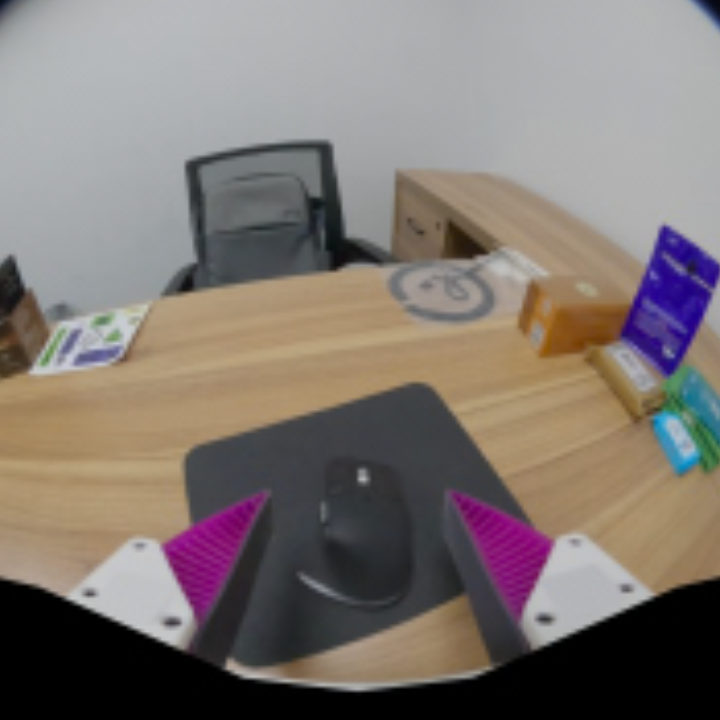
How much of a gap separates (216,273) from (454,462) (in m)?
0.718

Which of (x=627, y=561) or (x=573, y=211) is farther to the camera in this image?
(x=573, y=211)

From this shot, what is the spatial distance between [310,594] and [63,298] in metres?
1.988

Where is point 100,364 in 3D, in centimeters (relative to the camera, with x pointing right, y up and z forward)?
(-33.9, -0.4, 38.2)

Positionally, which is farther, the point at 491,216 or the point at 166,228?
the point at 166,228

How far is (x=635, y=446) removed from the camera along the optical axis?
30.3 cm

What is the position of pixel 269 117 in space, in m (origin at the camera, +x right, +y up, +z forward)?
(-0.372, 1.004, 1.204)

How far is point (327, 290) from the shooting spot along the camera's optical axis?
20.29 inches

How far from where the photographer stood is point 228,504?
0.260 metres

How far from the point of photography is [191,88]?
101.2 centimetres

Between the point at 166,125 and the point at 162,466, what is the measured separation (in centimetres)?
148.1

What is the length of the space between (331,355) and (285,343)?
0.196ft

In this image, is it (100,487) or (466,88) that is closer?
(100,487)

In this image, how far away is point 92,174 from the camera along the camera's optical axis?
3.567 ft

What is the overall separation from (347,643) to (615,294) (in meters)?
0.504

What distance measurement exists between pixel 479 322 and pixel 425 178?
2.865 feet

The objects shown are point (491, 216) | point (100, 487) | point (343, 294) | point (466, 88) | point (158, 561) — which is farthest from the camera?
point (466, 88)

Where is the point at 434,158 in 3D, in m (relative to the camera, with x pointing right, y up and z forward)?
(0.344, 0.938, 1.464)

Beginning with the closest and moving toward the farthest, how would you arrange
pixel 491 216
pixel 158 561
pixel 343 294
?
pixel 158 561 < pixel 343 294 < pixel 491 216

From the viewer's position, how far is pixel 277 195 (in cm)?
81.3

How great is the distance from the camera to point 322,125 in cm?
128.1

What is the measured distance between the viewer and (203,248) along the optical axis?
82.2 cm

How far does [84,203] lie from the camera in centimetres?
115.2
